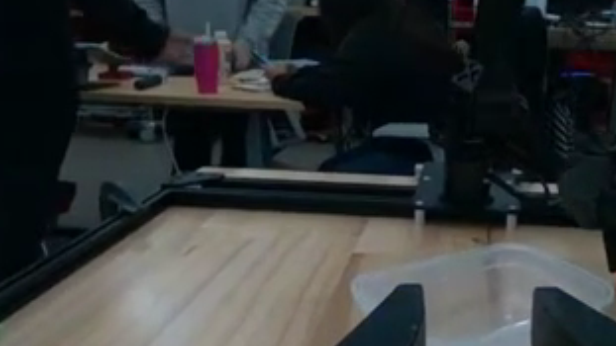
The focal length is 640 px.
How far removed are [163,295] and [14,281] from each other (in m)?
0.123

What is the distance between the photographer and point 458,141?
2.396 ft

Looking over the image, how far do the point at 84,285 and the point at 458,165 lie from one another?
41.0 centimetres

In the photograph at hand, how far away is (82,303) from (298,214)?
0.285m

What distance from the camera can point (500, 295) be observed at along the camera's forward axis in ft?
1.790

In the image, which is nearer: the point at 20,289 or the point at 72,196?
the point at 20,289

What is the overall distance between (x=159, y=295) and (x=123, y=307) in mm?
32

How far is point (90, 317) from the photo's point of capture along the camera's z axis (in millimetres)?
549

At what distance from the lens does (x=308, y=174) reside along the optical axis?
92.9 centimetres

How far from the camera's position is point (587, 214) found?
0.471 metres

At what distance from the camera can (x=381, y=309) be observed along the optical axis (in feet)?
0.310

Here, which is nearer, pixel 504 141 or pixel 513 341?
pixel 513 341

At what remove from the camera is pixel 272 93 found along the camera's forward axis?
7.306 ft

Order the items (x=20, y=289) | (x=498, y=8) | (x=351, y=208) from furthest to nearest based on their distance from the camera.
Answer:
1. (x=351, y=208)
2. (x=498, y=8)
3. (x=20, y=289)

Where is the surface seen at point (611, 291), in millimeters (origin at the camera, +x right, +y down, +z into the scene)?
(221, 87, 436)

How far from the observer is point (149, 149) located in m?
4.259

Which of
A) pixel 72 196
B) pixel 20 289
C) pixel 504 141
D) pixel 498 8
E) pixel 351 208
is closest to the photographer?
pixel 20 289

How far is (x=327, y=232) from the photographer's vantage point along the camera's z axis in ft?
2.397

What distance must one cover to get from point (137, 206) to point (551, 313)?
2.403 ft

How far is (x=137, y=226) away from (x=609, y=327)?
2.365 feet

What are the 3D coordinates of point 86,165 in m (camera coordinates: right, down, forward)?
(-1.239, -0.037, 3.940)

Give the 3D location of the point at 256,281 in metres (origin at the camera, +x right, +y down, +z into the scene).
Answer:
(-0.045, 0.101, 0.605)

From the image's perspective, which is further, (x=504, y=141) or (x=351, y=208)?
(x=351, y=208)
